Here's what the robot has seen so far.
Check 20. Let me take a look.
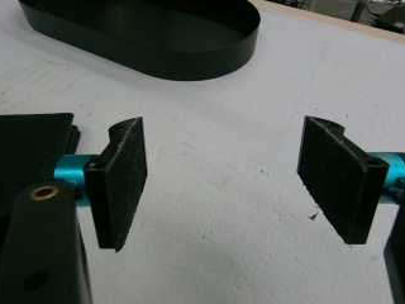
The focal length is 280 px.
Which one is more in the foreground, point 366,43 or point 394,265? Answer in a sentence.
Of point 366,43 and point 394,265, the lower depth value goes to point 394,265.
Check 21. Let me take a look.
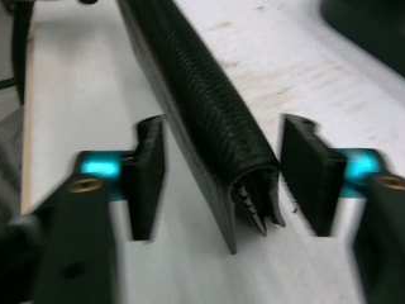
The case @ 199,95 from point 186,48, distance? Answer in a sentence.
The vector from the case @ 199,95 to point 186,48 has a length of 0.033 metres.
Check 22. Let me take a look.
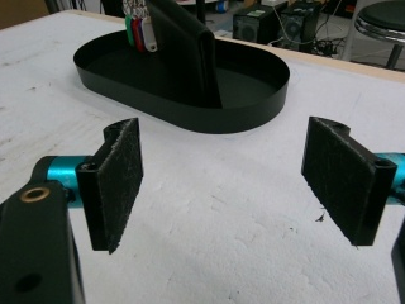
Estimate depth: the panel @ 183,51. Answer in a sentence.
By my estimate, the panel @ 183,51 is 0.280 metres from the camera.
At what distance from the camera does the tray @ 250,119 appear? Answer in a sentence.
The distance from the camera to the tray @ 250,119 is 0.265 metres.
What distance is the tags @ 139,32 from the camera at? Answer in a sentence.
The distance between the lens and the tags @ 139,32 is 0.394 metres.
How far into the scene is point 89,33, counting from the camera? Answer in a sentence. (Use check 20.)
By my estimate, point 89,33 is 0.265 metres from the camera.
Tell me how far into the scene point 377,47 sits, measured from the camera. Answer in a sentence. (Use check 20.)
Point 377,47 appears at a camera distance of 0.310 metres.
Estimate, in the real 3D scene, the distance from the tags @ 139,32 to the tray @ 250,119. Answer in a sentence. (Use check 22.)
Going straight from the tags @ 139,32 to the tray @ 250,119 covers 0.234 metres.
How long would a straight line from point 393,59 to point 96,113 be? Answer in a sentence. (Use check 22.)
The Euclidean distance from point 393,59 to point 96,113 measures 1.062 metres.
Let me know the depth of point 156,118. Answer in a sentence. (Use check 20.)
The depth at point 156,118 is 0.224 metres.
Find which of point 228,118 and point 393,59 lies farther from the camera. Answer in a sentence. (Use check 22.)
Measured from the camera, the farther of point 228,118 and point 393,59 is point 393,59.
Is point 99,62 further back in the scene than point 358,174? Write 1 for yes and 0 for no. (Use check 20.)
1
